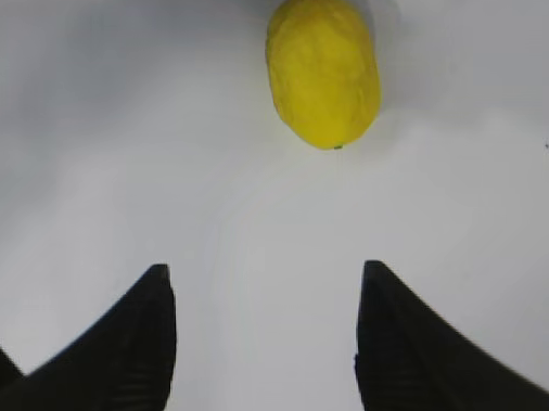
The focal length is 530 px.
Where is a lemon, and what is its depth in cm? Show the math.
Pixel: (321, 55)
Edge pixels: (270, 77), (374, 58)
Apparent span = sqrt((374 - 270)^2 + (77 - 58)^2) = 106 px
Real span ≈ 4.7 cm
Distance from the camera = focal length * real span / apparent span = 530 * 4.7 / 106 = 23.5 cm
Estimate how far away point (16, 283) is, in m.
0.284
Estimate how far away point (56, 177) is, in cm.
27.9
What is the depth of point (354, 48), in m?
0.220
